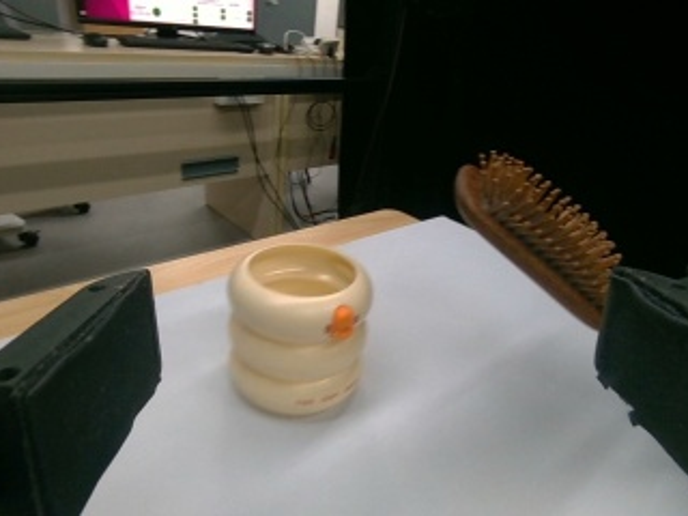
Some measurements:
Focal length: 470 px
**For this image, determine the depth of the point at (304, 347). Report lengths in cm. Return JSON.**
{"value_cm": 30.8}

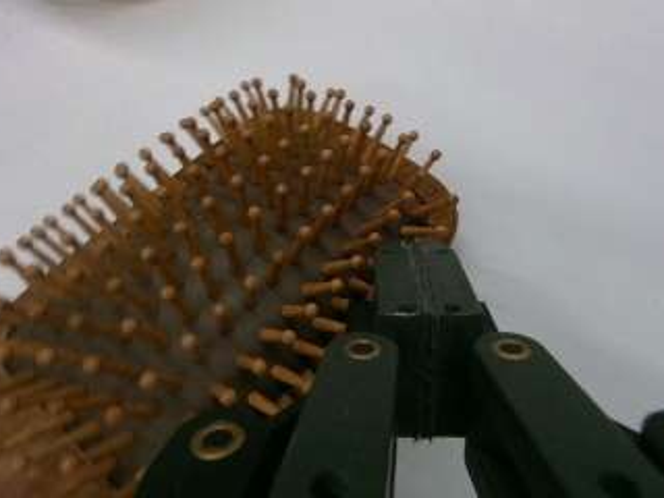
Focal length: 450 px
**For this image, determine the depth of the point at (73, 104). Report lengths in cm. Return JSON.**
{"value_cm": 18.8}

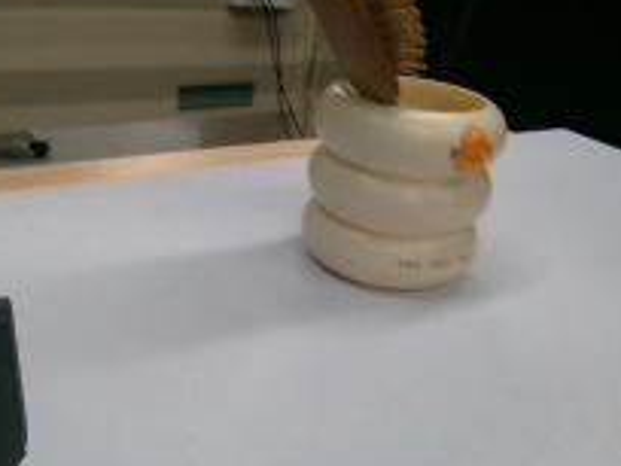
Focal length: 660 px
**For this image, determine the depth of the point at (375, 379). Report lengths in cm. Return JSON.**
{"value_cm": 29.7}

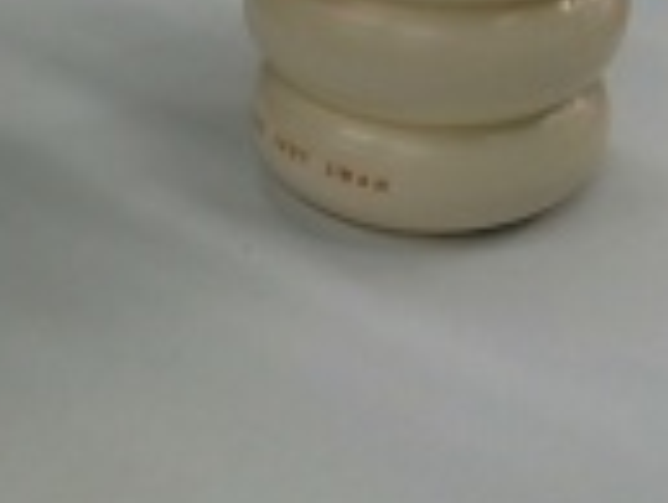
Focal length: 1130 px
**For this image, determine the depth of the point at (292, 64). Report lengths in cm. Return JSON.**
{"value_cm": 29.0}

